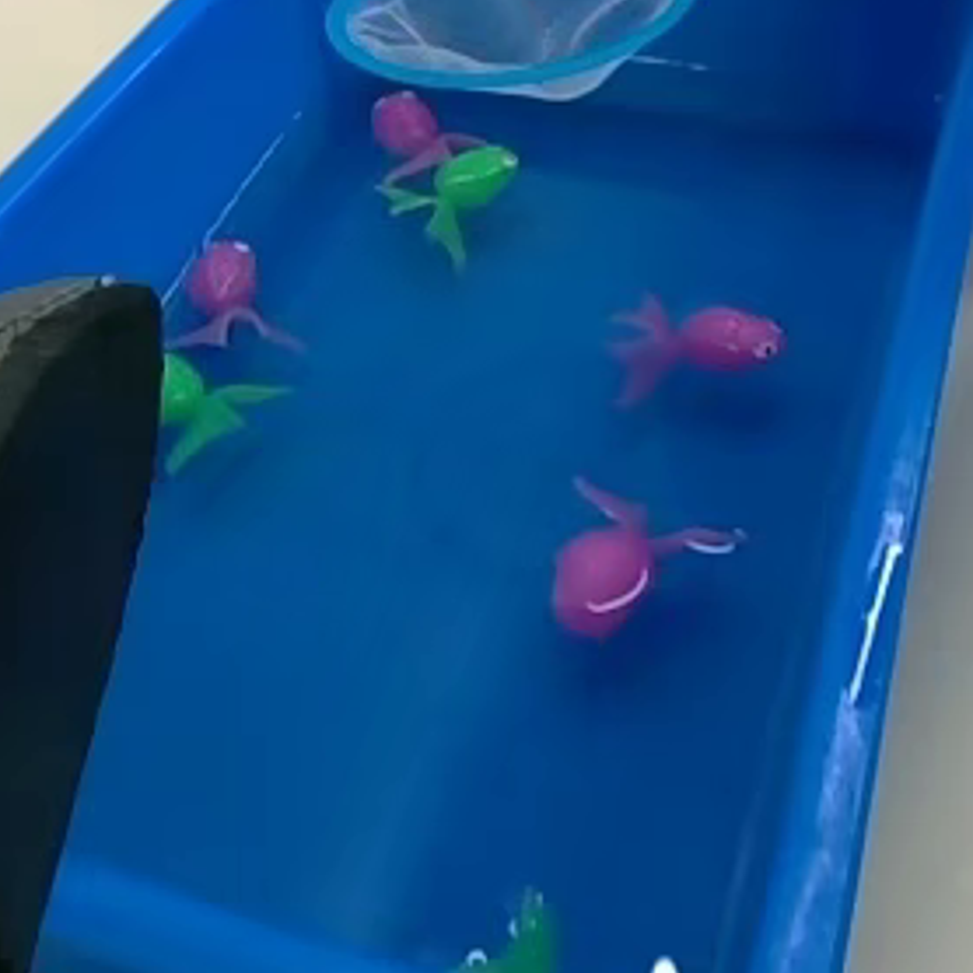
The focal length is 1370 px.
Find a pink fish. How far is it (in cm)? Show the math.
Position in the image: (719, 337)
Edges: (617, 356), (751, 315)
Size in the image = √((751 − 617)² + (356 − 315)²) = 140 px
Actual size ≈ 3.1 cm
Distance from the camera = focal length × actual size ÷ size in the image = 1370 × 3.1 ÷ 140 = 30.3 cm
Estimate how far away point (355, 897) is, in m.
0.224
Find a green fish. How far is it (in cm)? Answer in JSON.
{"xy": [467, 180], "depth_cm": 35.4}
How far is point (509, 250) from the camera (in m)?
0.346
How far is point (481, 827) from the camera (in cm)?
23.0
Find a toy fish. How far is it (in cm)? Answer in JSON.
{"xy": [218, 285], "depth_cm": 32.8}
